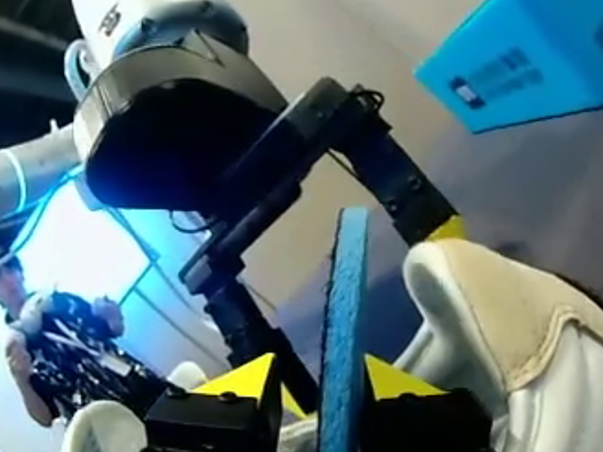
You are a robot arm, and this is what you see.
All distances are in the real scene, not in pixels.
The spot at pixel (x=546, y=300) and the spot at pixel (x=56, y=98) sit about 615.0 centimeters from each other.
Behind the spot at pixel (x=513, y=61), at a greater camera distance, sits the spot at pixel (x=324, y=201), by 150.0 centimeters.
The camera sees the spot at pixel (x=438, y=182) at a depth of 56.6 centimeters.
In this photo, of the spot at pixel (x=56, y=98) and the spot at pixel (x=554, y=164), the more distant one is the spot at pixel (x=56, y=98).
